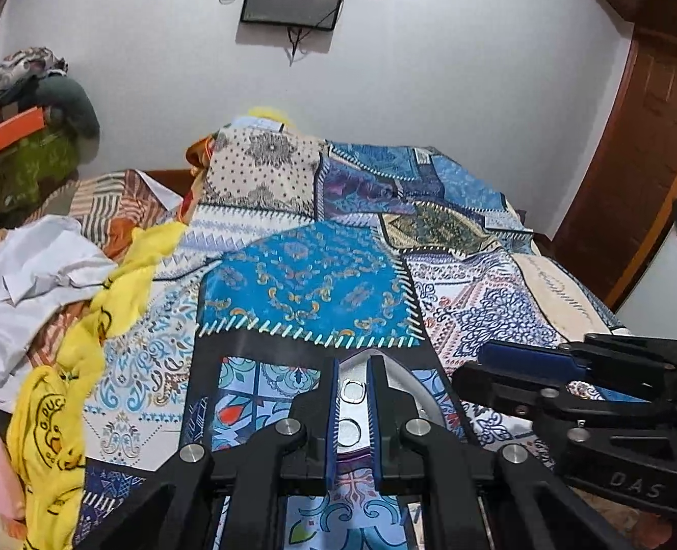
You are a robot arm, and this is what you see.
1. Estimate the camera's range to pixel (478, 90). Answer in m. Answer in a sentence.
Pixel (478, 90) appears at a camera distance of 1.332 meters.
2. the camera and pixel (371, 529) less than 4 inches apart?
Nope
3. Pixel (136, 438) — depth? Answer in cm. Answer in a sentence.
The depth of pixel (136, 438) is 19.5 centimeters.
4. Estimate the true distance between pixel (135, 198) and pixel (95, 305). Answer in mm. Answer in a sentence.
A string stretched from pixel (135, 198) to pixel (95, 305) would measure 559 millimeters.
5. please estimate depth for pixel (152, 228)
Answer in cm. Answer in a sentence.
Pixel (152, 228) has a depth from the camera of 49.4 centimeters.
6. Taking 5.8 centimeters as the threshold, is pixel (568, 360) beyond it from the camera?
Yep
